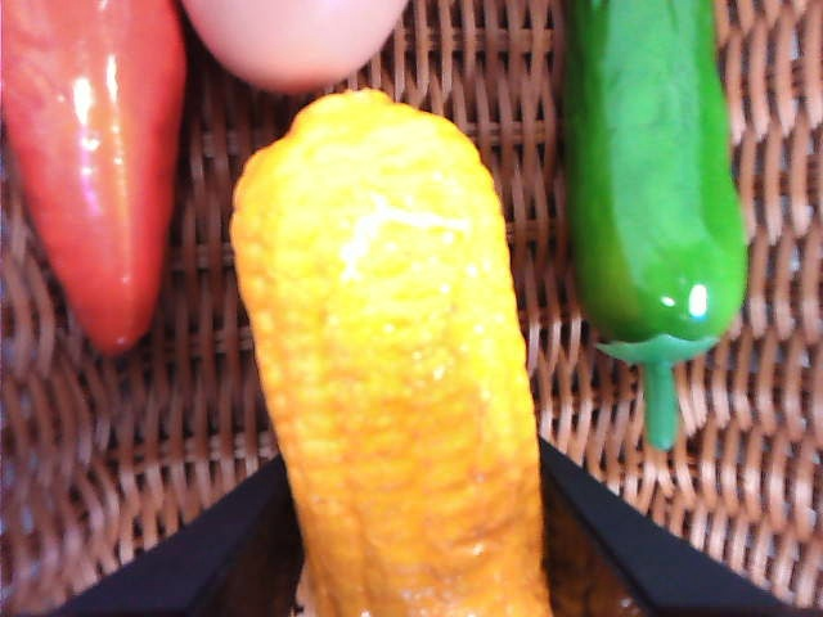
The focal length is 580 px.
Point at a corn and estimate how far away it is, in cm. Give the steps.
Position in the image: (399, 359)
Opposite edges: (263, 384), (522, 341)
Span in pixels = sqrt((522 - 263)^2 + (384 - 341)^2) = 263 px
Actual span ≈ 3.9 cm
Depth = focal length * actual span / span in pixels = 580 * 3.9 / 263 = 8.6 cm
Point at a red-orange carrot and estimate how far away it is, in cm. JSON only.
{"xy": [89, 166], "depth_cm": 10.5}
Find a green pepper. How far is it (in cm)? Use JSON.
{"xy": [656, 193], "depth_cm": 11.3}
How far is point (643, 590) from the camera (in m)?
0.069
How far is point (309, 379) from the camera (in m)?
0.082
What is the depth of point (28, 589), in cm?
12.2
